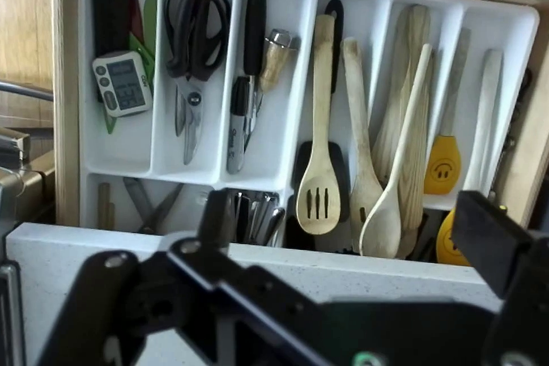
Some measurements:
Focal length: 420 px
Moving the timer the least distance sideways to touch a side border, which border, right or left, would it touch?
left
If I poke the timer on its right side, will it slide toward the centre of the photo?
no
